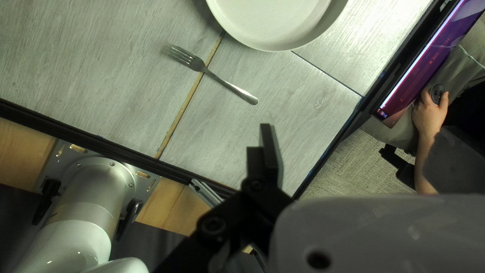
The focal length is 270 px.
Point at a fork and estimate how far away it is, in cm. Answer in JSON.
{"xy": [187, 59], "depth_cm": 45.6}
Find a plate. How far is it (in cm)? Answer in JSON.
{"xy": [275, 26], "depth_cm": 45.9}
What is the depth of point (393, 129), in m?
0.930
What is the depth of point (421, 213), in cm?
7.5
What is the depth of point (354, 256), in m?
0.065
